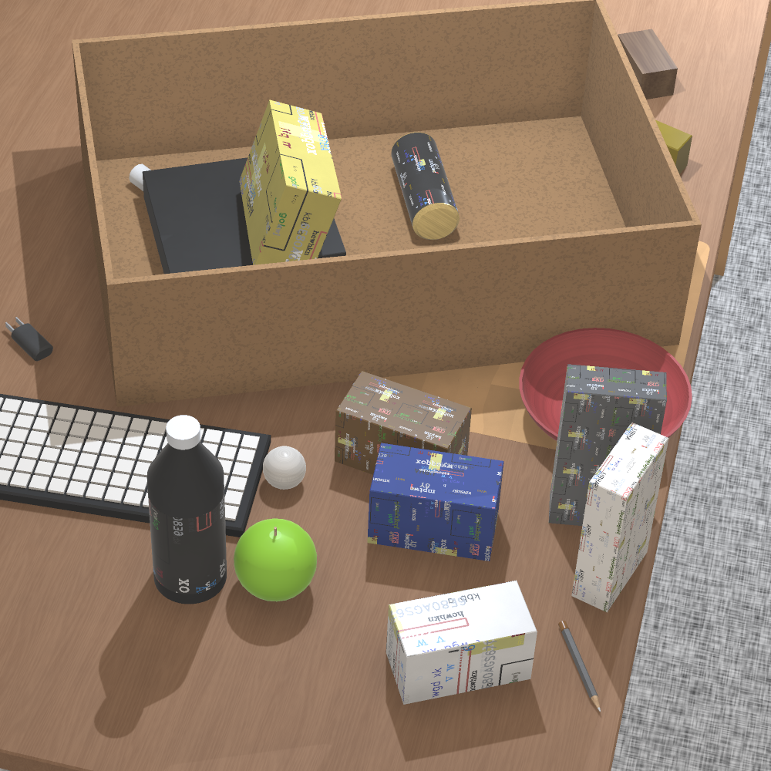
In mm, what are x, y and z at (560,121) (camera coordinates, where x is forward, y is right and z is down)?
(2515, 209, -314)

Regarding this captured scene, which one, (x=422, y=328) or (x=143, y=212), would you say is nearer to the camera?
(x=422, y=328)

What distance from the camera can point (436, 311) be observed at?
2154 mm

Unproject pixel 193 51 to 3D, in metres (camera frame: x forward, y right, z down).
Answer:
(2.350, -0.213, -0.372)

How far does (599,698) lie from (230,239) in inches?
26.62

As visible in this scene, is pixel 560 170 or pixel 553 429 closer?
pixel 553 429

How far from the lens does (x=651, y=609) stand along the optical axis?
2.87 m

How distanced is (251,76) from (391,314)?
1.320 ft

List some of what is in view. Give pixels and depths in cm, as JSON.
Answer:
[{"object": "pencil", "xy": [579, 663], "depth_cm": 194.6}]

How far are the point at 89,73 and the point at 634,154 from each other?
61.0cm

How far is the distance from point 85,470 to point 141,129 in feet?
1.65

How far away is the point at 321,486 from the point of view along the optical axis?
2097mm

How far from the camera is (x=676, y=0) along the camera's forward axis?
2703 millimetres

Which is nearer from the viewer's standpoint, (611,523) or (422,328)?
(611,523)

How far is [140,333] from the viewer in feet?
6.88

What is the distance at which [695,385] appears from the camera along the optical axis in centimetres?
317.1

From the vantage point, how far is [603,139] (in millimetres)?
2438

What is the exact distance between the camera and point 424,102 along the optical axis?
8.081ft
